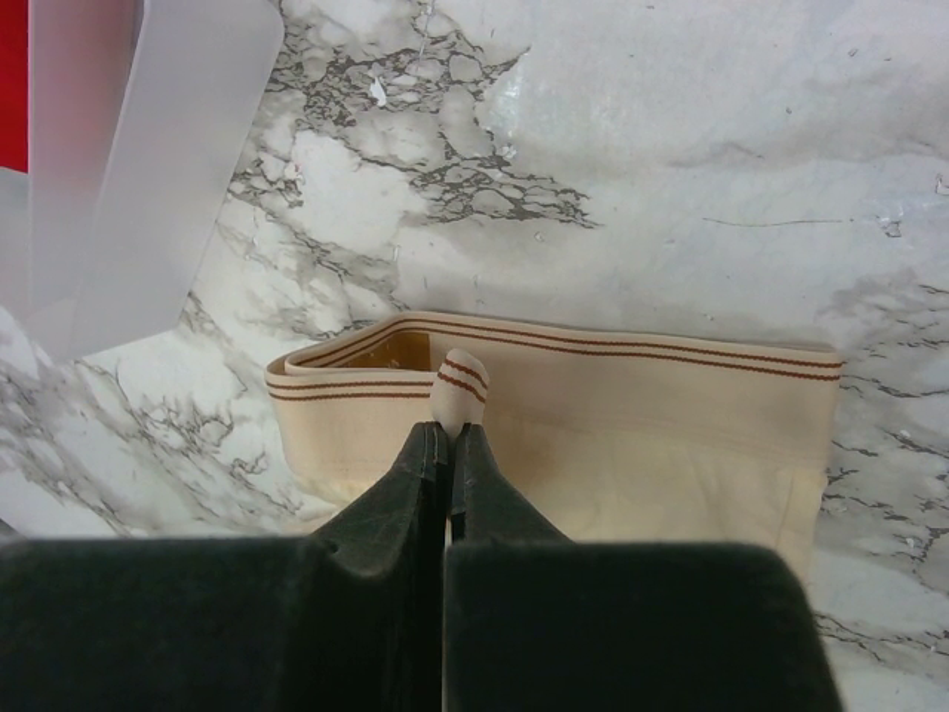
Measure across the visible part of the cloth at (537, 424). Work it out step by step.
Physical size: about 17.3 cm
Edges: (269, 388), (824, 464)
Apparent size = sqrt((824 - 269)^2 + (464 - 388)^2) = 560 px
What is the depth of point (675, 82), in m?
0.16
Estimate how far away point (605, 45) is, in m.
0.17
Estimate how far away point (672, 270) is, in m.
0.18
